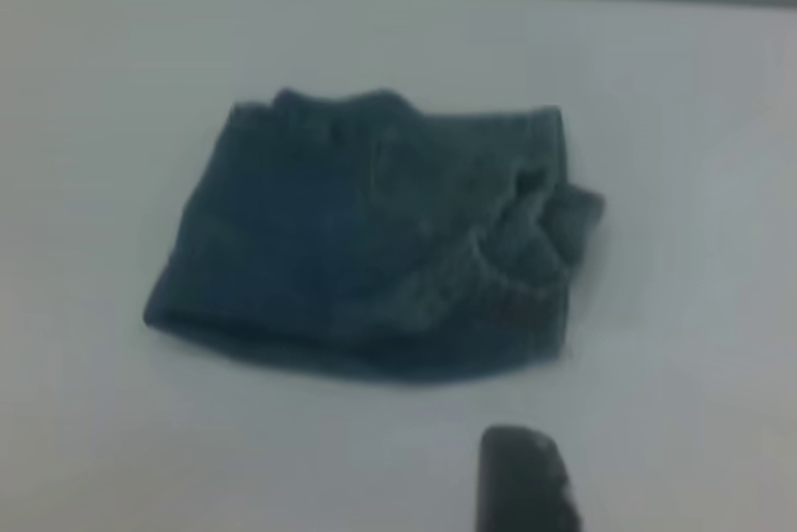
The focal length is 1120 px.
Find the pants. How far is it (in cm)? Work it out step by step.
Location: (378, 238)
Edge pixels: (183, 216), (584, 255)
Apparent size = √((584 - 183)² + (255 - 216)²) = 403 px
Real size ≈ 26.4 cm
Depth = focal length · real size / apparent size = 1120 · 26.4 / 403 = 73.4 cm
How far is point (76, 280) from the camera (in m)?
0.758
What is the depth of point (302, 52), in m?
0.884
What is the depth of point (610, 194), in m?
0.725
